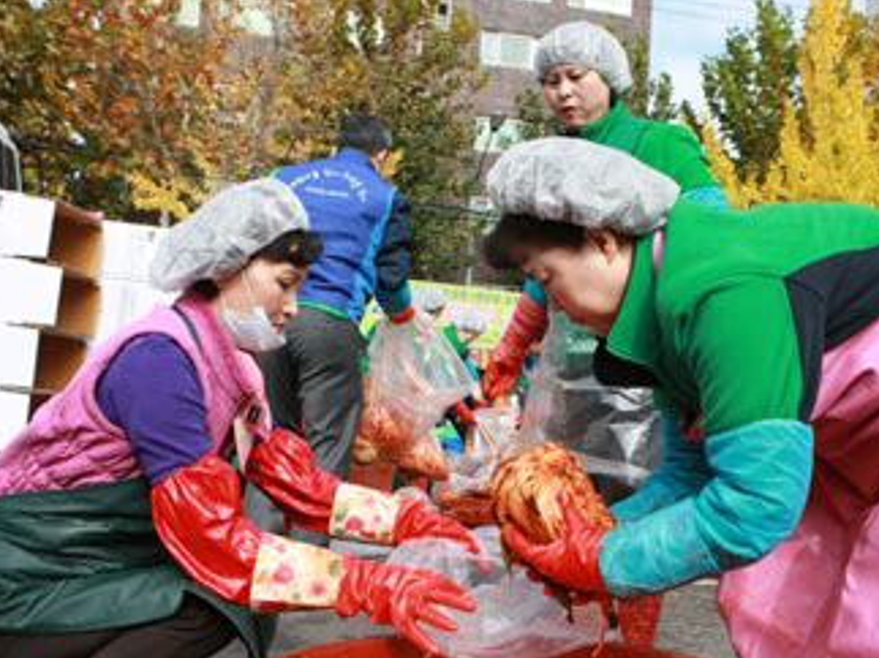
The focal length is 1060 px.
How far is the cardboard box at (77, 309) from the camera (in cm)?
598.0
